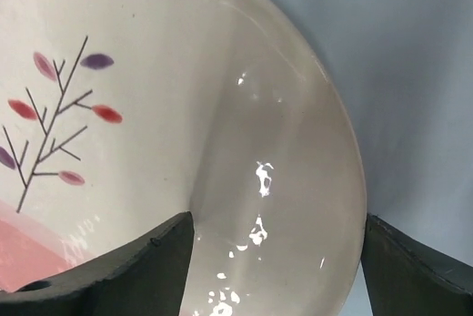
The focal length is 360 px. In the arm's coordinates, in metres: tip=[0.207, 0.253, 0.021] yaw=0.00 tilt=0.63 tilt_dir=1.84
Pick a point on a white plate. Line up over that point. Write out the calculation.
White plate: pixel (203, 108)
Spot straight below the gripper: (274, 220)
Offset right in the image ≈ -0.026 m
Offset up in the image ≈ 0.047 m
Image right, in the arm's axes = (cos(yaw), sin(yaw)) = (cos(0.00), sin(0.00)) = (1.000, 0.000)
Image up, in the arm's axes = (-sin(yaw), cos(yaw)) = (0.000, 1.000)
Move = offset right · image right + offset up · image up = -0.026 · (1.000, 0.000) + 0.047 · (0.000, 1.000) = (-0.026, 0.047) m
Goal = tip + move = (0.207, 0.253) + (-0.026, 0.047) = (0.181, 0.300) m
Length of the move = √((-0.026)² + 0.047²) = 0.054 m
Lined up before the move (within 0.02 m)? 0.054 ≥ 0.02, so no
